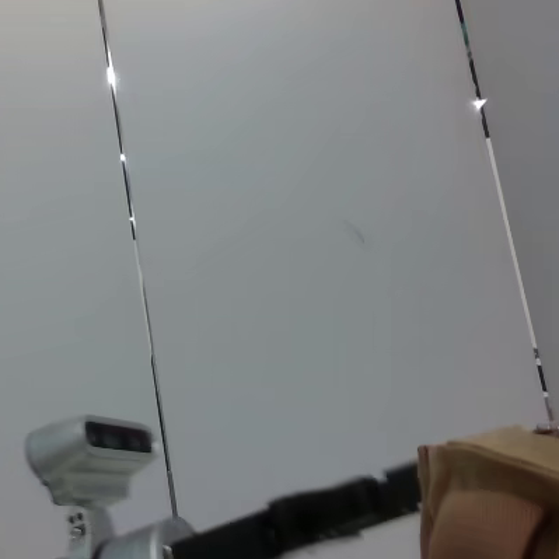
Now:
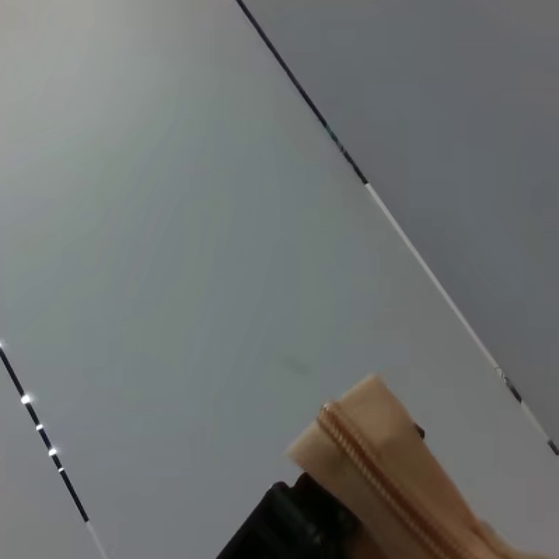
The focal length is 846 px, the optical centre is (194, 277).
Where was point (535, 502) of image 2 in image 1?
[511, 420]
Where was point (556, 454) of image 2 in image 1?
[544, 390]
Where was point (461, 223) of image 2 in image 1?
[555, 165]
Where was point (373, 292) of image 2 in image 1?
[448, 201]
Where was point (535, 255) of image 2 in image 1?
out of view
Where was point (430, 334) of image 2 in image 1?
[482, 254]
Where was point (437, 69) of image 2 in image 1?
out of view
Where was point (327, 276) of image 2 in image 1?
[414, 172]
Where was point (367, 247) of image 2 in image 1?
[458, 161]
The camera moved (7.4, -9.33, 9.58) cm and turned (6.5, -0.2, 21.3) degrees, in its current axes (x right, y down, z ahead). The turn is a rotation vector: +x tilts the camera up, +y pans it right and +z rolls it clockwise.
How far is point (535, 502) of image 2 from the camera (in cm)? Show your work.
Same point in image 1: (511, 420)
Lens distortion: small
With the camera's turn undone = (511, 420) rotated by (-6.5, 0.2, -21.3) degrees = (569, 390)
Disparity in y = 390 − 502 = -112 px
Pixels from centre = 390 − 277 = 113 px
Depth = (focal length × move down − pixels from centre × move ahead) / disparity = (846 × (-9.33) − 113 × 9.58) / (-112) = (-7893.18 − 1082.54) / (-112) = -8975.72 / (-112) = 80.1 cm
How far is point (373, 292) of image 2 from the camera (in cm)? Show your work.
Same point in image 1: (448, 201)
Lens distortion: small
With the camera's turn undone = (448, 201) rotated by (-6.5, 0.2, -21.3) degrees = (422, 208)
Disparity in y = 208 − 292 = -84 px
Pixels from centre = 208 − 277 = -69 px
Depth = (focal length × move down − pixels from centre × move ahead) / disparity = (846 × (-9.33) − (-69) × 9.58) / (-84) = (-7893.18 − (-661.02)) / (-84) = -7232.16 / (-84) = 86.1 cm
